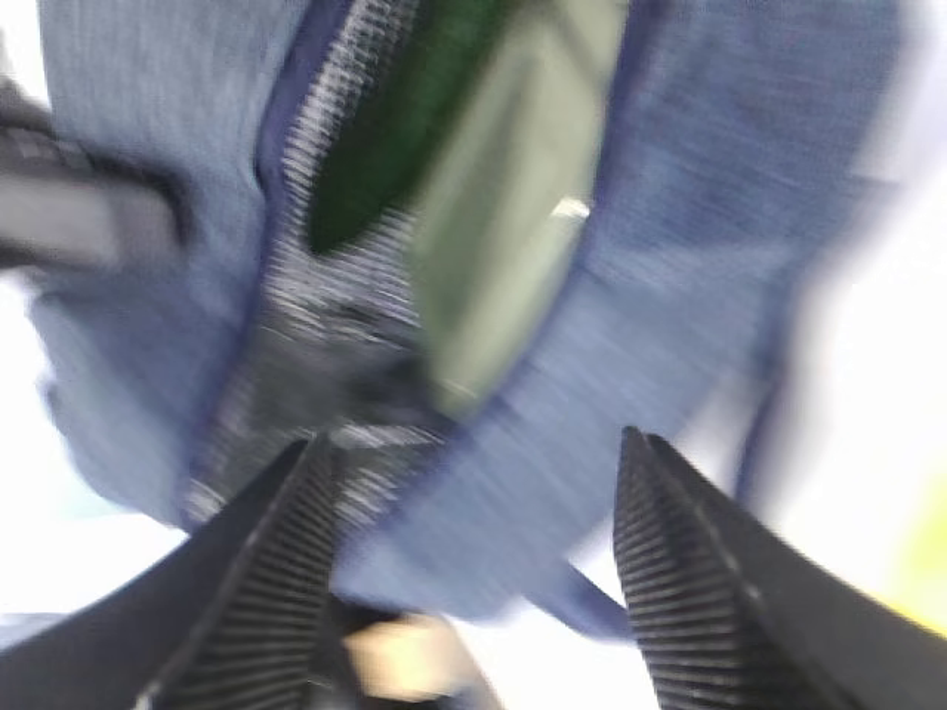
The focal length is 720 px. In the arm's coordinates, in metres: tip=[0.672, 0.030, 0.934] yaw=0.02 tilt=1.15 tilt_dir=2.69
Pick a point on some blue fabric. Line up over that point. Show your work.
Blue fabric: at (696, 292)
Where the gripper would land: (935, 427)
Offset right in the picture ≈ -0.015 m
Offset up in the picture ≈ 0.033 m
Picture right, in the arm's axes = (cos(yaw), sin(yaw)) = (cos(0.02), sin(0.02)) = (1.000, 0.020)
Picture up, in the arm's axes = (-sin(yaw), cos(yaw)) = (-0.020, 1.000)
Move = offset right × picture right + offset up × picture up = -0.015 × (1.000, 0.020) + 0.033 × (-0.020, 1.000) = (-0.016, 0.033) m
New position = tip + move = (0.672, 0.030) + (-0.016, 0.033) = (0.656, 0.063) m
Length of the move = √((-0.016)² + 0.033²) = 0.037 m
Lined up already (within 0.02 m)? 0.037 ≥ 0.02, so no
